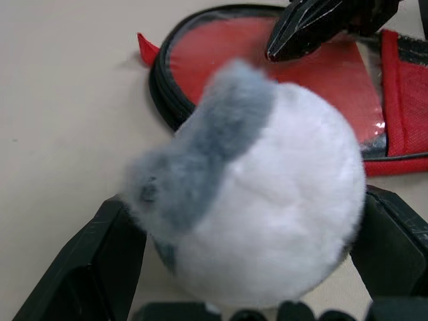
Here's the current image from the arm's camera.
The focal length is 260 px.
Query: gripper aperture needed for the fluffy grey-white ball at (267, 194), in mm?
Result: approximately 65 mm
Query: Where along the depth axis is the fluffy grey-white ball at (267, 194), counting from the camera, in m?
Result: approximately 0.061 m
